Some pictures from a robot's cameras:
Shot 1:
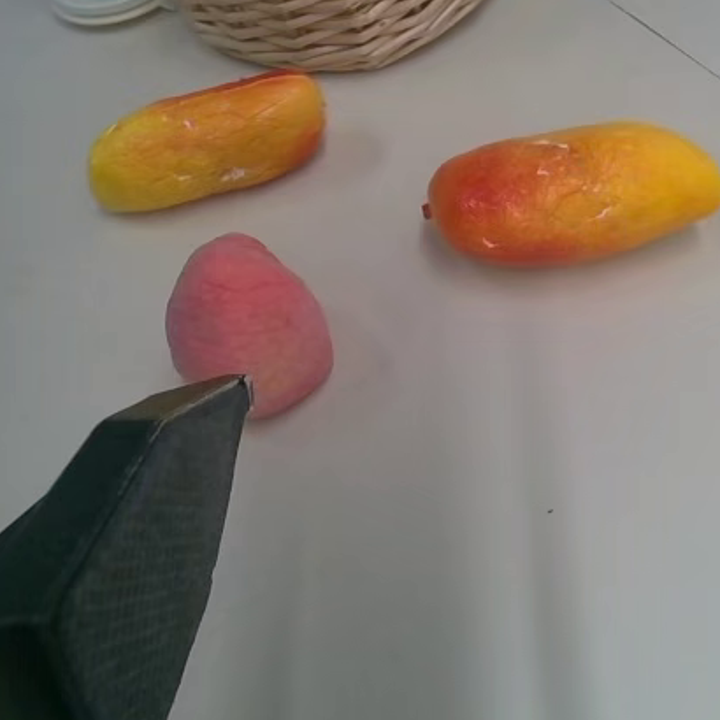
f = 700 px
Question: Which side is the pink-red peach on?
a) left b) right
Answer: a)

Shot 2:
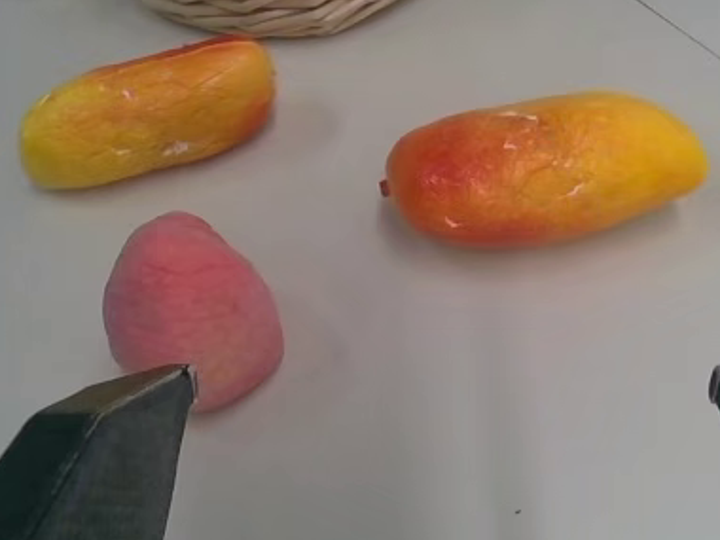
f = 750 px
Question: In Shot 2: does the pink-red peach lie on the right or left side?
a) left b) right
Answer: a)

